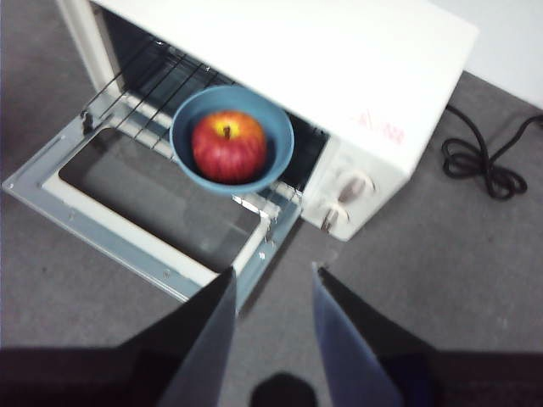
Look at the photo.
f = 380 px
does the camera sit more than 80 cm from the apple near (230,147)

no

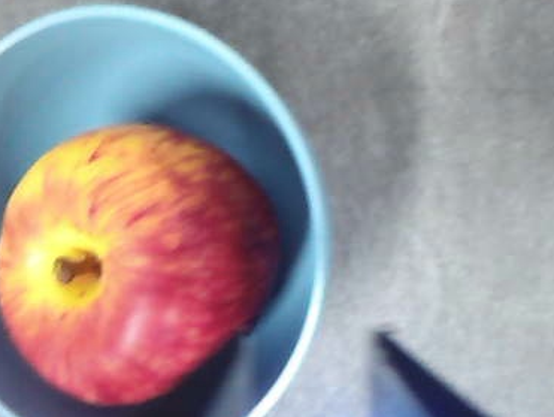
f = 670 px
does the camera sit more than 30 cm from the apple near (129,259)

no

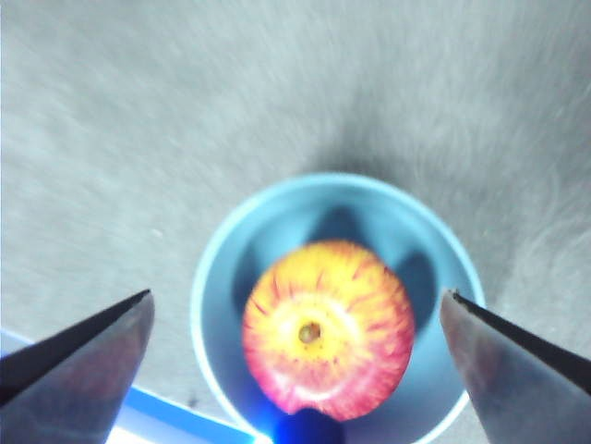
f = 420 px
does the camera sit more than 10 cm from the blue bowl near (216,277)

yes

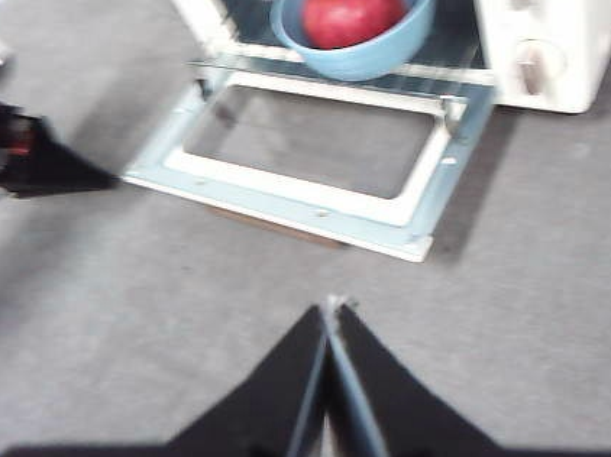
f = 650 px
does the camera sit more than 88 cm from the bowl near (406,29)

no

